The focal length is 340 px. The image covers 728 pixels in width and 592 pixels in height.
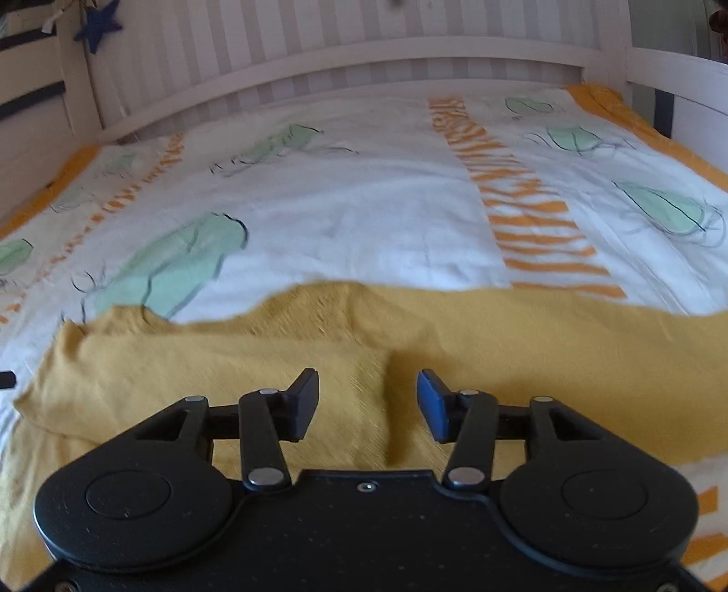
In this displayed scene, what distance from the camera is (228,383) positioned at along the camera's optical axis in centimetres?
19.3

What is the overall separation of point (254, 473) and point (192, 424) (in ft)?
0.096

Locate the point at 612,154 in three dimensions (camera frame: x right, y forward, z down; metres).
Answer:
(0.396, 0.407, -0.234)

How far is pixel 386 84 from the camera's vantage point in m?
0.832

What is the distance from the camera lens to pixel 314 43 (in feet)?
2.564

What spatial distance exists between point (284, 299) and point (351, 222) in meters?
0.125

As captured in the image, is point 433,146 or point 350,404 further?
point 433,146

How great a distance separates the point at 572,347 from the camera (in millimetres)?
167

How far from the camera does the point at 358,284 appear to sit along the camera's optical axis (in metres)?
0.248

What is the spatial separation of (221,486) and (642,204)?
1.481 feet

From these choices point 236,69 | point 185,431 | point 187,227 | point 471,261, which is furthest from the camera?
point 236,69

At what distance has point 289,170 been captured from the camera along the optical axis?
0.520 meters

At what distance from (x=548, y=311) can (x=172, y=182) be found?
78.9 centimetres

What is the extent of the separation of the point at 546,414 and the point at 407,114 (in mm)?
800

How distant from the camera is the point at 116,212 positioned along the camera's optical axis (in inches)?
23.14

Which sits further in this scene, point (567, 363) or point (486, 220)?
point (486, 220)

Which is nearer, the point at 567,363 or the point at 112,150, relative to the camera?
the point at 567,363

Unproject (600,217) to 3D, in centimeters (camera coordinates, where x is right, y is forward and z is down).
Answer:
(23.8, 28.2, -8.3)

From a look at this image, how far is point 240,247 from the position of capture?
34.3cm

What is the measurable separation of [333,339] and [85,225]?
30.73 inches

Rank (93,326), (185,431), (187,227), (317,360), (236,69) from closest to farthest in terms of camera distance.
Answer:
1. (185,431)
2. (317,360)
3. (93,326)
4. (187,227)
5. (236,69)

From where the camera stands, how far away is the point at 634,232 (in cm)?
25.3

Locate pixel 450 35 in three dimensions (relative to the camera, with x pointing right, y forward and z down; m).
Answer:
(0.233, 0.727, -0.745)
